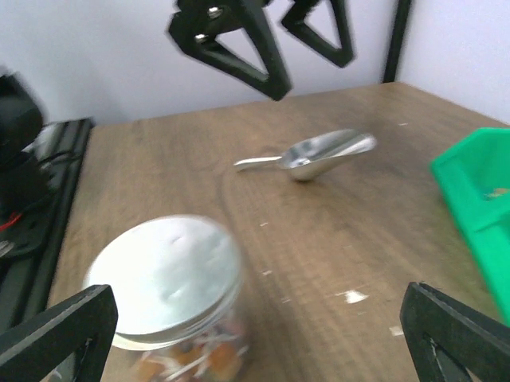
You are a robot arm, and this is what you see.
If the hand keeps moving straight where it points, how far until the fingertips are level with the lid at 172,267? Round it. 0.07 meters in the pointing direction.
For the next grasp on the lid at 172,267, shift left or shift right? left
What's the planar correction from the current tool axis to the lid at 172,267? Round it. Shift 0.05 meters left and 0.04 meters down.
